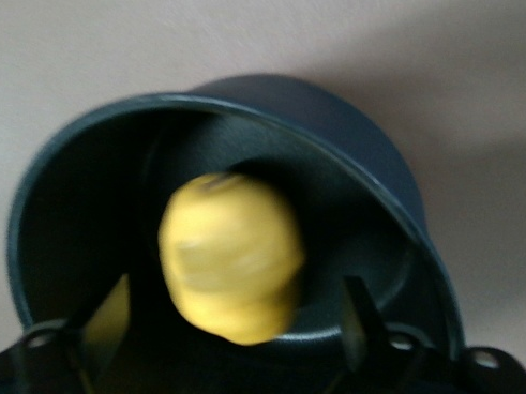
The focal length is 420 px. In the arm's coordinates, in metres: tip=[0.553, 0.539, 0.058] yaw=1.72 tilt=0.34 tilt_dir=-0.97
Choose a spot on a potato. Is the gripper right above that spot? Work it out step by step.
Potato: at (231, 257)
Spot straight below the gripper: (237, 288)
Offset right in the picture: about -0.002 m
Offset up in the picture: about 0.011 m
Picture right, in the arm's axes = (cos(yaw), sin(yaw)) = (cos(1.72), sin(1.72)) = (-0.149, 0.989)
Picture up, in the arm's axes = (-sin(yaw), cos(yaw)) = (-0.989, -0.149)
Move = offset right * picture right + offset up * picture up = -0.002 * (-0.149, 0.989) + 0.011 * (-0.989, -0.149) = (-0.011, -0.004) m
Goal = tip + move = (0.553, 0.539) + (-0.011, -0.004) = (0.542, 0.535) m
Length of the move = sqrt((-0.011)^2 + (-0.004)^2) = 0.012 m
Lined up (within 0.02 m)? 0.012 < 0.02, so yes
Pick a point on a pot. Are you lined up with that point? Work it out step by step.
Pot: at (391, 191)
Spot straight below the gripper: (237, 288)
Offset right in the picture: about 0.055 m
Offset up in the picture: about 0.055 m
Picture right, in the arm's axes = (cos(yaw), sin(yaw)) = (cos(1.72), sin(1.72)) = (-0.149, 0.989)
Picture up, in the arm's axes = (-sin(yaw), cos(yaw)) = (-0.989, -0.149)
Move = offset right * picture right + offset up * picture up = 0.055 * (-0.149, 0.989) + 0.055 * (-0.989, -0.149) = (-0.063, 0.046) m
Goal = tip + move = (0.553, 0.539) + (-0.063, 0.046) = (0.490, 0.585) m
Length of the move = sqrt((-0.063)^2 + 0.046^2) = 0.078 m
Lined up (within 0.02 m)? 0.078 >= 0.02, so no
